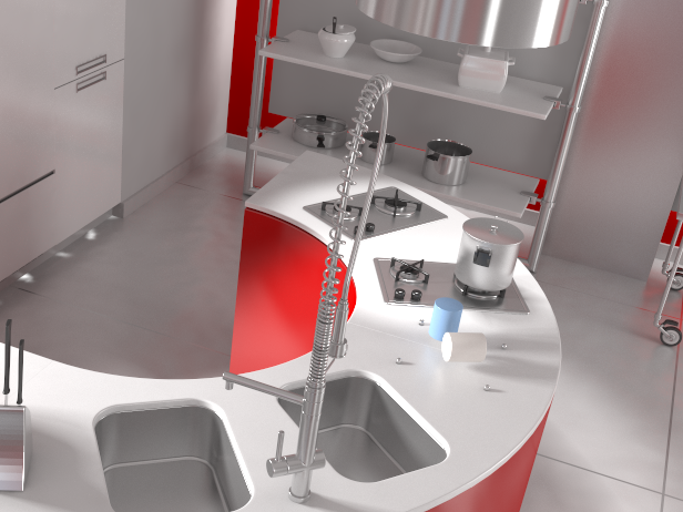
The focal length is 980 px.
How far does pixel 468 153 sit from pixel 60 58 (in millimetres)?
2121

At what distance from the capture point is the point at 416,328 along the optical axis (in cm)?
285

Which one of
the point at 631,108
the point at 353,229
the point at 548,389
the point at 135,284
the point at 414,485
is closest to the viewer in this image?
the point at 414,485

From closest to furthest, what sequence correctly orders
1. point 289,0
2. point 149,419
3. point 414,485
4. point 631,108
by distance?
point 414,485, point 149,419, point 631,108, point 289,0

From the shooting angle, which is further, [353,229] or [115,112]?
[115,112]

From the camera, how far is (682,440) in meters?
4.08

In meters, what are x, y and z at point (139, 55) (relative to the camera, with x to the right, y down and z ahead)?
(-1.02, -1.00, 4.96)

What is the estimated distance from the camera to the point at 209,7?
18.3 feet

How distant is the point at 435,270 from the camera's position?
3.18 metres

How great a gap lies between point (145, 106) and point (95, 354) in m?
1.63

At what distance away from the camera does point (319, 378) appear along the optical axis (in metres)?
1.98

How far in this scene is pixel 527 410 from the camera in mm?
2553

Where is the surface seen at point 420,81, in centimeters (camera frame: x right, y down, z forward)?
(39, -86, 491)

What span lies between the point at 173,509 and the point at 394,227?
145 cm

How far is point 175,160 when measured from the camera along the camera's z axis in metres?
5.68

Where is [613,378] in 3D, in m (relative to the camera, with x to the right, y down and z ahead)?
(1.22, 0.55, 4.44)

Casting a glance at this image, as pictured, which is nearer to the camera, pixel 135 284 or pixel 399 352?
pixel 399 352

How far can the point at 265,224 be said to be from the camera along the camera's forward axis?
3.48 m

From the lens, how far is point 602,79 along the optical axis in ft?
16.5

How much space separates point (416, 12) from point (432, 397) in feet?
3.42

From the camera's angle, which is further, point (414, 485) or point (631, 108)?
point (631, 108)

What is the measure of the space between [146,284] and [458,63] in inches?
80.6

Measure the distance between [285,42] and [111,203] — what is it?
1243 mm
